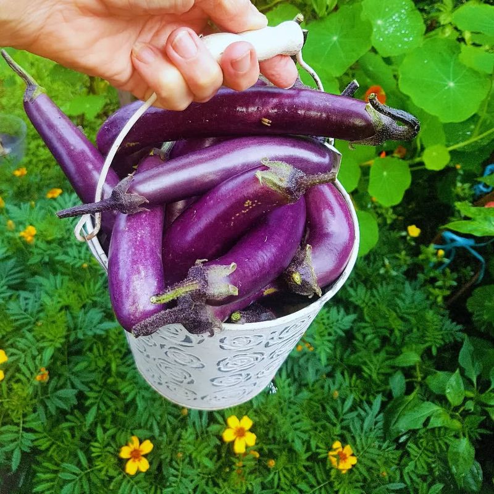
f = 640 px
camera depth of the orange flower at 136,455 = 48.5cm
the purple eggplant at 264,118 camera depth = 40.7cm
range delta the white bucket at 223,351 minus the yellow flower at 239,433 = -8.9cm
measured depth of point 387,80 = 60.8cm
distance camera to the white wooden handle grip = 37.1cm
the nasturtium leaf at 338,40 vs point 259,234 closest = point 259,234
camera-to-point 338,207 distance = 42.4cm
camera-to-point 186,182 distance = 39.0cm
